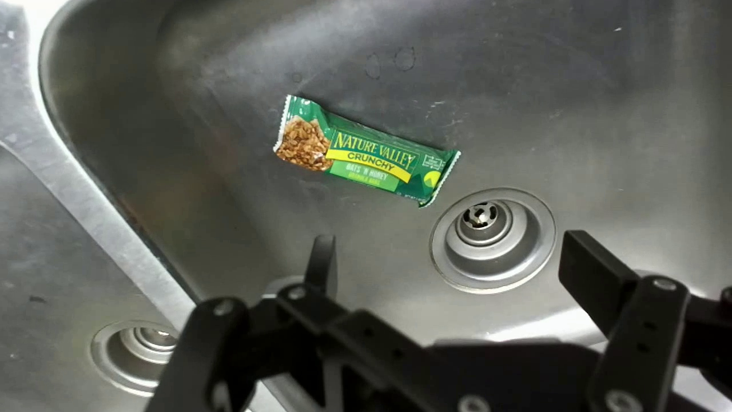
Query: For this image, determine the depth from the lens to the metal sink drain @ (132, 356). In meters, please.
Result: approximately 0.467 m
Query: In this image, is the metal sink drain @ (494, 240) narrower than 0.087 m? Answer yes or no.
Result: no
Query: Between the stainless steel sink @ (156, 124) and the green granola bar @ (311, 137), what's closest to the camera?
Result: the stainless steel sink
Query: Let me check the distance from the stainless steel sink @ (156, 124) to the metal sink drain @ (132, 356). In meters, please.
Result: approximately 0.333 m
